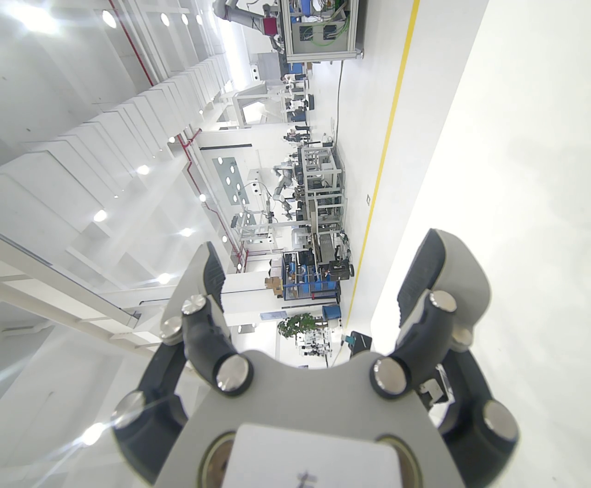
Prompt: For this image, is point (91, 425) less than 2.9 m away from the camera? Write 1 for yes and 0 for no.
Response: 0

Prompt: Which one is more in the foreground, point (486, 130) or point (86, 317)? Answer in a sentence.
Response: It looks like point (486, 130) is nearer.

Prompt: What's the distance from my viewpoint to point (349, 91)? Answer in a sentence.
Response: It's about 3.29 m away.

